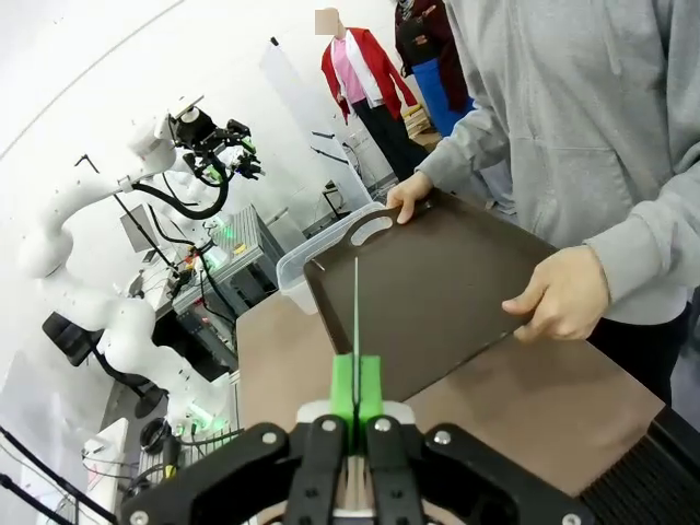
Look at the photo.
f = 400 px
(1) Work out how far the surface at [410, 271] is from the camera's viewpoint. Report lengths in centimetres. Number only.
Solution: 56.9
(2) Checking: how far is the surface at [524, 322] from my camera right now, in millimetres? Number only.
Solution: 387
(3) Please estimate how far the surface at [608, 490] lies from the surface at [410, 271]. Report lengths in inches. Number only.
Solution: 15.8
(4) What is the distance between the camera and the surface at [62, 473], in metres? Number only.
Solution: 0.826
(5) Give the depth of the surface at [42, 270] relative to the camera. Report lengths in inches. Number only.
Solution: 29.2
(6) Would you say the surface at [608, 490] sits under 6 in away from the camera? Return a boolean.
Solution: False
